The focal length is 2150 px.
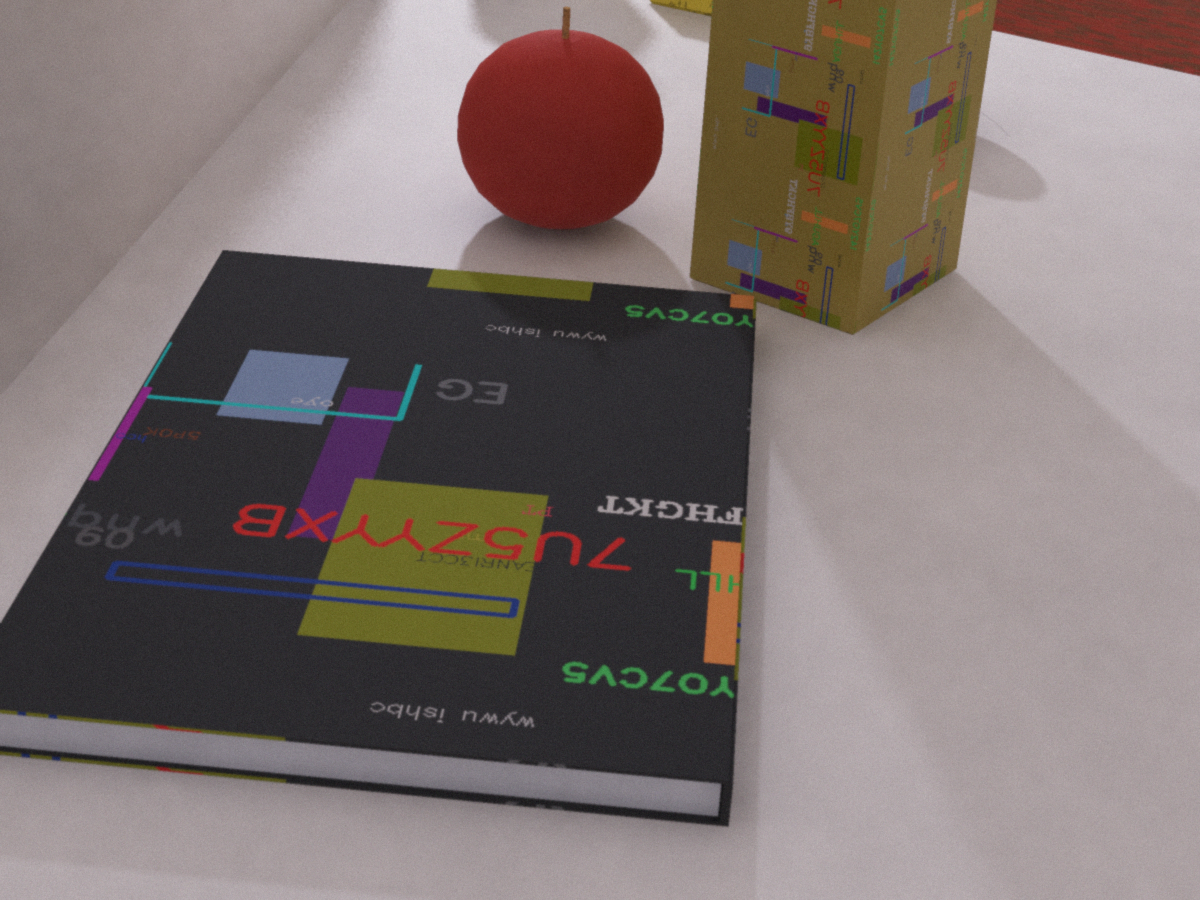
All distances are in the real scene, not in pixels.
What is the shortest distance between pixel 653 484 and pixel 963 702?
10.4 cm

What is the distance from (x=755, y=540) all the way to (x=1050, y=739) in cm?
10.3

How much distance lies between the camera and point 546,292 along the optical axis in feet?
2.172

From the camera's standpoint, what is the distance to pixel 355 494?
21.61 inches

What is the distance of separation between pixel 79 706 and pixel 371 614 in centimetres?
7.2

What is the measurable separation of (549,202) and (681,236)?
0.054m

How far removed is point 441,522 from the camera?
0.539 m

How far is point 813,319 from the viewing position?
682 millimetres

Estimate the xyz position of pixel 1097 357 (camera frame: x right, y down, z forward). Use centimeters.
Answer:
(15.5, -2.9, 67.2)

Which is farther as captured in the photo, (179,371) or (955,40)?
(955,40)

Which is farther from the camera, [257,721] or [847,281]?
[847,281]

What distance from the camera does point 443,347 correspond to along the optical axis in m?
0.625

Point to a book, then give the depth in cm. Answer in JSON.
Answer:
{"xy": [410, 545], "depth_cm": 52.9}

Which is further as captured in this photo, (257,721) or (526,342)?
(526,342)

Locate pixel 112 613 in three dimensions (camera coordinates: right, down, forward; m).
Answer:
(-0.112, 0.038, 0.496)

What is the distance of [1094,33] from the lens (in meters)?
3.620

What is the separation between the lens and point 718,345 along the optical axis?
0.636m

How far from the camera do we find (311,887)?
0.435m
